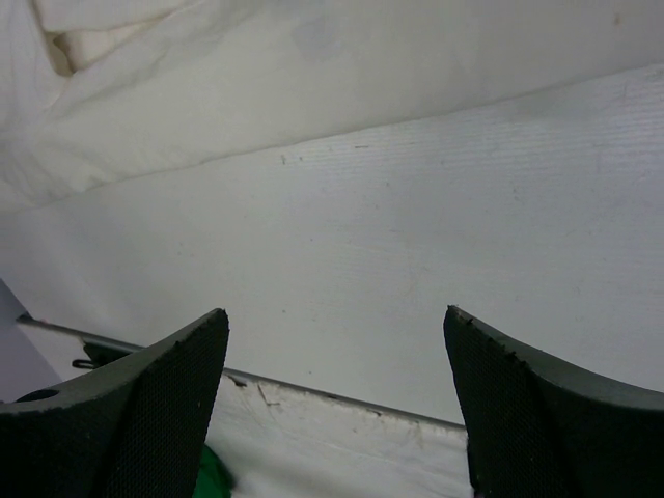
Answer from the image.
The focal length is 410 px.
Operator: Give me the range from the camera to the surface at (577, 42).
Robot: The z-distance from the camera to the surface at (577, 42) is 18 cm.
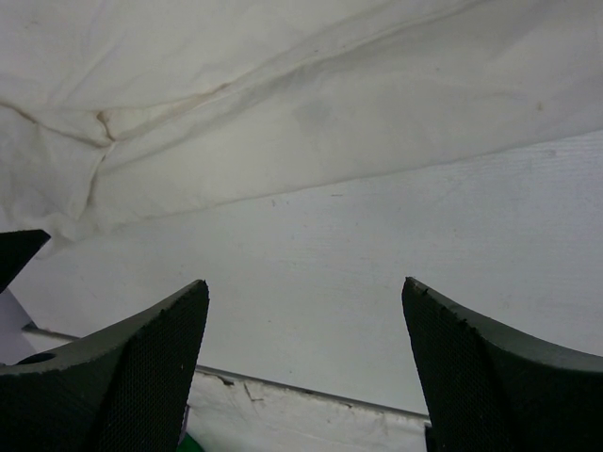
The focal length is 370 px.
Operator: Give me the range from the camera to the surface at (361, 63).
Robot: The z-distance from the camera to the surface at (361, 63) is 24 cm.
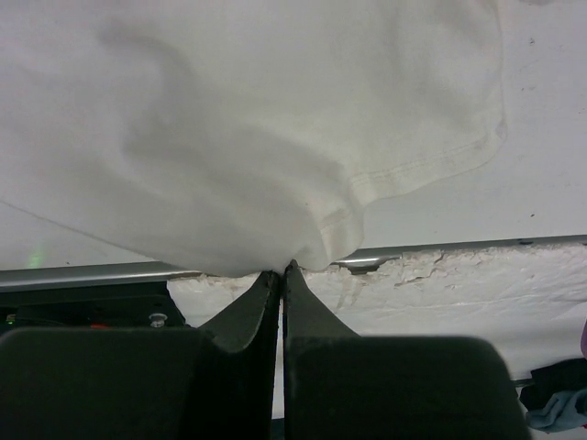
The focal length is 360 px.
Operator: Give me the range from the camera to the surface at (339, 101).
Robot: The z-distance from the camera to the surface at (339, 101) is 15 cm.
